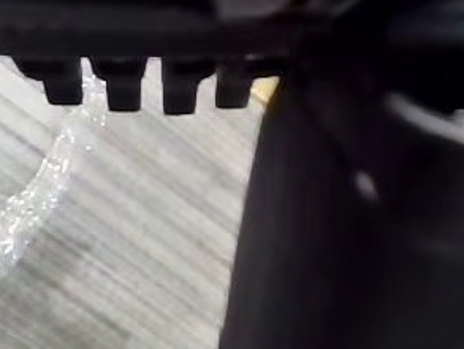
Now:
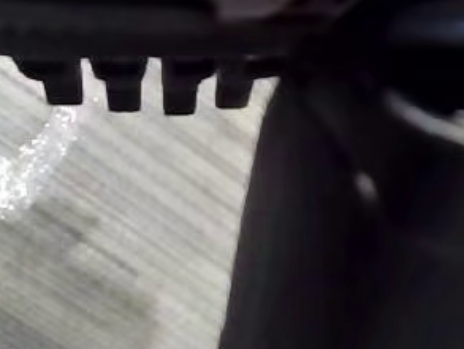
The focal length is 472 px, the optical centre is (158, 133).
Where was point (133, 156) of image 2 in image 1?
[126, 208]
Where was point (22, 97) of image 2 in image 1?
[13, 145]
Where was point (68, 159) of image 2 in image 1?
[58, 211]
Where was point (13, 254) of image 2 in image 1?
out of view
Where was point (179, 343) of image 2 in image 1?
out of view
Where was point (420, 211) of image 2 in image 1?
on the gripper
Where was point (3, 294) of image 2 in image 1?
out of view
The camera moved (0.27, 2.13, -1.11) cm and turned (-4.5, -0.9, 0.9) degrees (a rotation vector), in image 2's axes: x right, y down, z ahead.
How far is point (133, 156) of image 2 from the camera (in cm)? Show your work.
In image 1: (126, 208)
Lens distortion: small
With the camera's turn undone = (126, 208) rotated by (4.5, 0.9, -0.9) degrees = (135, 171)
Disparity in y = 171 - 156 = 15 px
Pixels from centre = 171 - 133 = 38 px
Depth = (focal length * move down - pixels from centre * move ahead) / disparity = (472 * 2.13 - 38 * (-1.11)) / 15 = (1005.36 - (-42.18)) / 15 = 1047.54 / 15 = 69.8 cm
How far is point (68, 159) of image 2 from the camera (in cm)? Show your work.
In image 1: (58, 211)
Lens distortion: small
With the camera's turn undone = (58, 211) rotated by (4.5, 0.9, -0.9) degrees = (68, 175)
Disparity in y = 175 - 159 = 16 px
Pixels from centre = 175 - 133 = 42 px
Depth = (focal length * move down - pixels from centre * move ahead) / disparity = (472 * 2.13 - 42 * (-1.11)) / 16 = (1005.36 - (-46.62)) / 16 = 1051.98 / 16 = 65.7 cm
